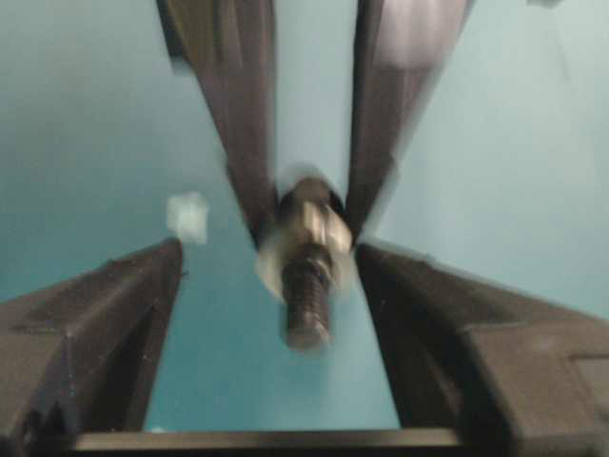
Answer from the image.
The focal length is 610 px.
Is the surface at x=475, y=243 located more distant from the camera compared to the surface at x=549, y=424?
A: Yes B: No
=> A
Work out which of the surface at x=303, y=442 and the surface at x=538, y=267 is closer to the camera.
A: the surface at x=303, y=442 B: the surface at x=538, y=267
=> A
I'd like the distance from the camera to the surface at x=137, y=145.
A: 15.8 centimetres B: 23.9 centimetres
=> B
